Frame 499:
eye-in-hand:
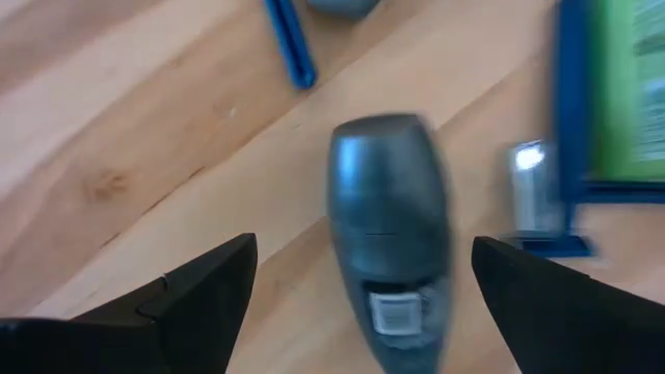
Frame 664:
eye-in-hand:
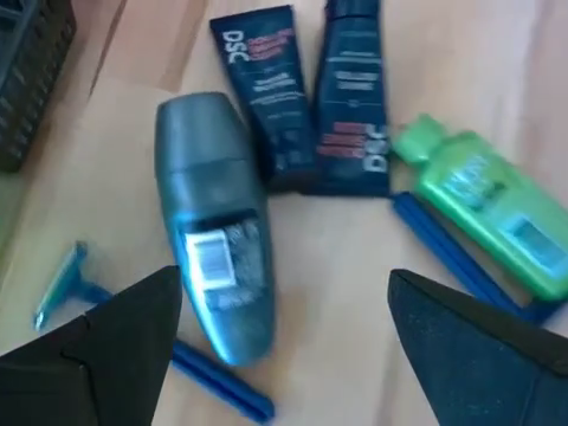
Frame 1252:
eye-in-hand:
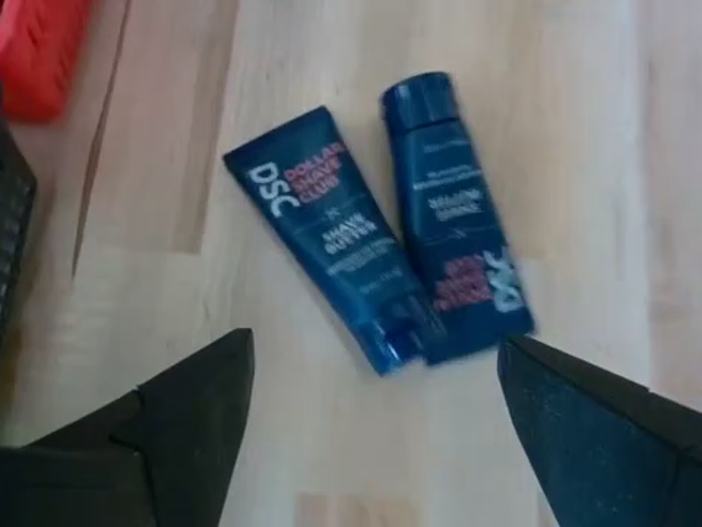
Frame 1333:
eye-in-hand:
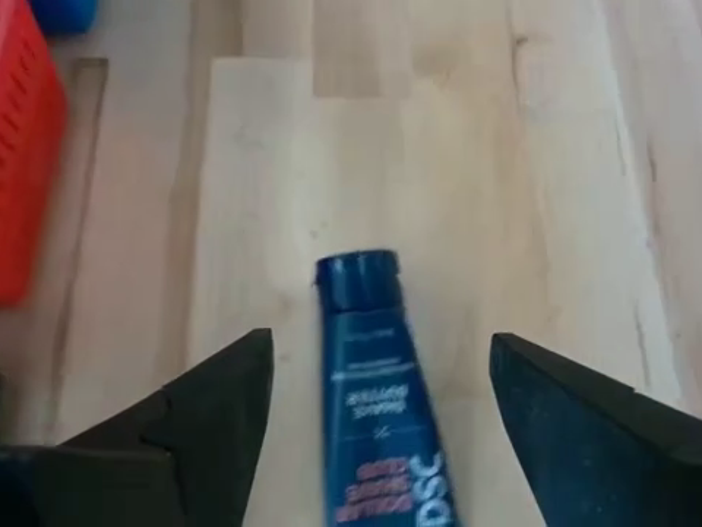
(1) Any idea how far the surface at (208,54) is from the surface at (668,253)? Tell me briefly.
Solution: About 209 millimetres, straight-line.
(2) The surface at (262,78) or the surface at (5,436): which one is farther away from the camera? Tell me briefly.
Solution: It would be the surface at (262,78).
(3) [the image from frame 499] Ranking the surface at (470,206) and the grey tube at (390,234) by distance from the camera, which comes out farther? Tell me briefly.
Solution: Probably the surface at (470,206).
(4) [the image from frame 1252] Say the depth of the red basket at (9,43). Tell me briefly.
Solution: 125 millimetres from the camera.
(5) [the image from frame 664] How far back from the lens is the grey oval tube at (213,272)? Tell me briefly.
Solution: The depth is 152 millimetres.
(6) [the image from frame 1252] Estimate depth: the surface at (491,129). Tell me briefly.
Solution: I'd say 204 millimetres.
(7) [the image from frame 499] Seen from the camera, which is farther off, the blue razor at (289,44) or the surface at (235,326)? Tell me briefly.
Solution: The blue razor at (289,44), it's more distant.
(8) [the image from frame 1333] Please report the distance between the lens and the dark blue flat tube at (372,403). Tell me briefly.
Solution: 146 millimetres or so.
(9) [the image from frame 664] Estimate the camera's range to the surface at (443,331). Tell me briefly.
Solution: 85 millimetres from the camera.
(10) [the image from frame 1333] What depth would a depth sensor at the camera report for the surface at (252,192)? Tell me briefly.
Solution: Close to 188 millimetres.
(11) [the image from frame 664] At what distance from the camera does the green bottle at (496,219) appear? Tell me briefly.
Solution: Its depth is about 177 millimetres.
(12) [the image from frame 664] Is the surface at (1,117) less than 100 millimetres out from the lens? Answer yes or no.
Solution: no
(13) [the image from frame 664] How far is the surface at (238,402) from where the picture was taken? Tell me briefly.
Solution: 168 millimetres, roughly.
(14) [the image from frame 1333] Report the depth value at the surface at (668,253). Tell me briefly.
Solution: That's 190 millimetres.
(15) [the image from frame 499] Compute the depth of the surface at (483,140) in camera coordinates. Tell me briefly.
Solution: 155 millimetres.
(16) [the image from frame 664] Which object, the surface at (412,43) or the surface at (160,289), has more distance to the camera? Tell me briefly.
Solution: The surface at (412,43) is further.
